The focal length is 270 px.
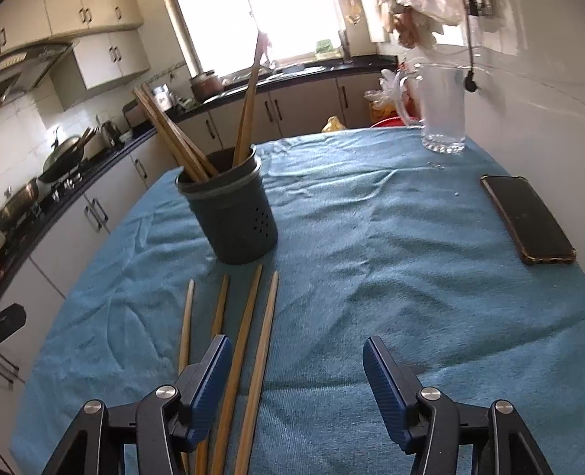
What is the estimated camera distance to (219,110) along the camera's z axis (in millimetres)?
1390

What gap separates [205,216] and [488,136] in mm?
653

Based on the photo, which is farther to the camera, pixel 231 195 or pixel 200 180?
pixel 200 180

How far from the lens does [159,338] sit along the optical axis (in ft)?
0.723

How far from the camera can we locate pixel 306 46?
5.224 feet

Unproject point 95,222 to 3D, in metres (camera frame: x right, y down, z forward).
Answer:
(-0.885, -0.098, 0.963)

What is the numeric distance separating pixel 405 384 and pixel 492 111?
2.153ft

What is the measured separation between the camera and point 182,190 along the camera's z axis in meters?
0.222

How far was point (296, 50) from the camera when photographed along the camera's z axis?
162.1 cm

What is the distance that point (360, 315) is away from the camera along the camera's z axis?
194mm

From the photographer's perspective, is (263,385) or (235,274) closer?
(263,385)

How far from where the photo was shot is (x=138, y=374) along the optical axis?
0.190 meters

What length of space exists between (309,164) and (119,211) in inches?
44.14

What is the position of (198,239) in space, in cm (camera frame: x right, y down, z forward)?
(-12.3, 0.0, 33.3)

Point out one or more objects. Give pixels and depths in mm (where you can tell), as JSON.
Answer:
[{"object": "dark round utensil holder", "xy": [231, 214], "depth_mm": 236}, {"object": "glass mug", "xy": [440, 106]}, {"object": "black phone", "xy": [526, 219]}, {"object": "blue cloth", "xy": [388, 275], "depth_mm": 217}]

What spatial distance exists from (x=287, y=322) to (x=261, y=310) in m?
0.028

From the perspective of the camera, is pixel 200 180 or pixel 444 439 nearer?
pixel 444 439

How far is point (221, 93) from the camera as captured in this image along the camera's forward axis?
169.2cm
